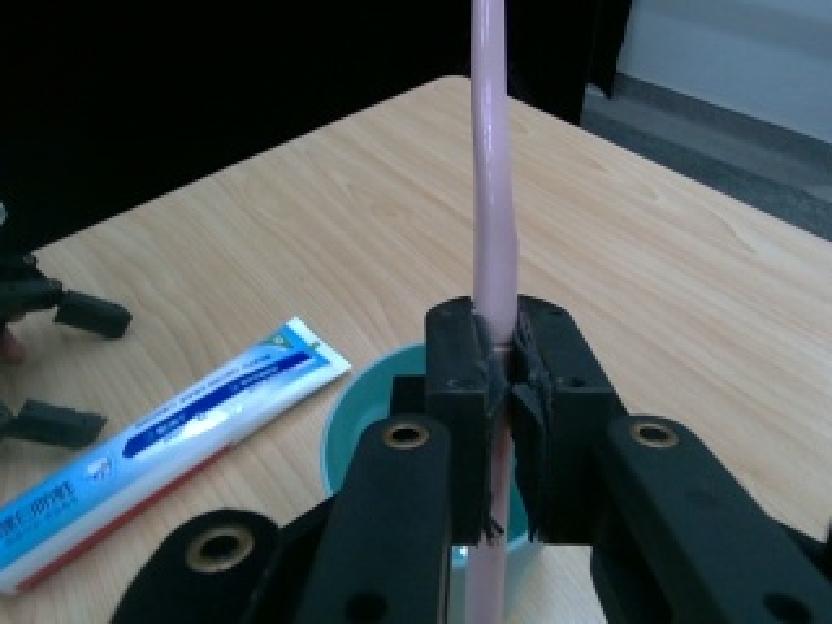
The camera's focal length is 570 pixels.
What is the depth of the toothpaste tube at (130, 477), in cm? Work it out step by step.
Physical size: about 3.6 cm
Edge pixels: (107, 440), (147, 502)
Size in the image = sqrt((147 - 107)^2 + (502 - 440)^2) = 74 px
Distance = focal length * physical size / size in the image = 570 * 3.6 / 74 = 27.7 cm
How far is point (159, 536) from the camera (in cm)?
27.8
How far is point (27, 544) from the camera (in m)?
0.248
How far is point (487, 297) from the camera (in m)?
0.096
